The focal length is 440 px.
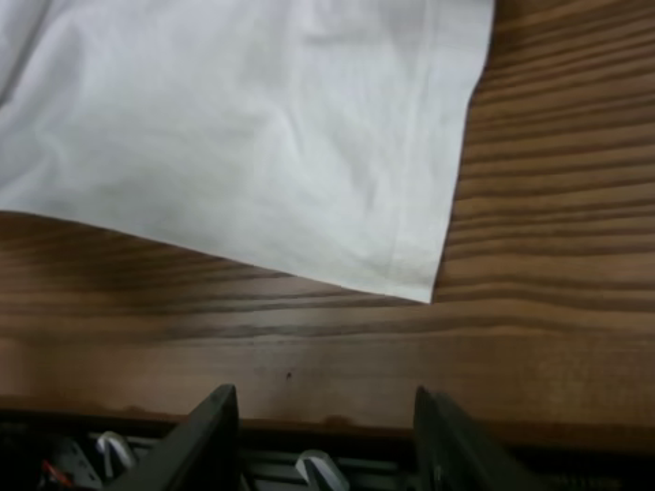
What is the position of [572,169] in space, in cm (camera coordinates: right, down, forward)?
(10.5, -3.2, 18.6)

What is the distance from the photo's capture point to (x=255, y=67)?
8.48 inches

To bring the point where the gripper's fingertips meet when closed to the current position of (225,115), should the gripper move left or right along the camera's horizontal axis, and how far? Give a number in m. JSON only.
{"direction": "left", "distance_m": 0.055}

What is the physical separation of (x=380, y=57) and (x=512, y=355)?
6.54 inches

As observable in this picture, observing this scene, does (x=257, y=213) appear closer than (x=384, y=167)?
No

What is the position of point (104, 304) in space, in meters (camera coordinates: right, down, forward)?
(-0.171, 0.046, 0.341)

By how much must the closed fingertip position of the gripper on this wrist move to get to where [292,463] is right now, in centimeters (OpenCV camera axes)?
(-2.7, 12.3, 22.5)

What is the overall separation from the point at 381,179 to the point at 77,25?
0.19 m

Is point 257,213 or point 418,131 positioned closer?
point 418,131

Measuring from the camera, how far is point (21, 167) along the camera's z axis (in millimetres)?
308

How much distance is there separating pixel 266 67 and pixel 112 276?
200 mm

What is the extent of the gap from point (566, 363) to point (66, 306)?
362 millimetres

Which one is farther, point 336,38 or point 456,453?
point 336,38

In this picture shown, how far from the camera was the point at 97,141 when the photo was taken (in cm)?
27.3

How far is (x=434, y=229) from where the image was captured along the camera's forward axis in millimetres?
219

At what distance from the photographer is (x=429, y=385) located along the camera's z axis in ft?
0.86

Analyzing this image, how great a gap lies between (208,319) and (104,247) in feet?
0.29

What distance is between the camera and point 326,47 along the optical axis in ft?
0.65

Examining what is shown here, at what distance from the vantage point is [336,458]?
305mm

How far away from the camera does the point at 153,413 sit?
38.4 centimetres

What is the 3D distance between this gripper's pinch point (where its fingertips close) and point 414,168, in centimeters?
14.0

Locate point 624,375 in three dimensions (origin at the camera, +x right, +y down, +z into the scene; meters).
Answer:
(0.149, 0.065, 0.217)

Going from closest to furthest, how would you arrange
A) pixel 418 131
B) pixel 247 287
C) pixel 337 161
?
1. pixel 418 131
2. pixel 337 161
3. pixel 247 287

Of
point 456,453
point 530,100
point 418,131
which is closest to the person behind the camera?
point 456,453

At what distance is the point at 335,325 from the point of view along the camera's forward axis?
0.27 metres

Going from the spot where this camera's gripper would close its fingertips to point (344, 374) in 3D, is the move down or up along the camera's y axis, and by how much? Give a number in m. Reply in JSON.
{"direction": "down", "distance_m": 0.048}

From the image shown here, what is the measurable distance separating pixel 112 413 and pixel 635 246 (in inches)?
16.82
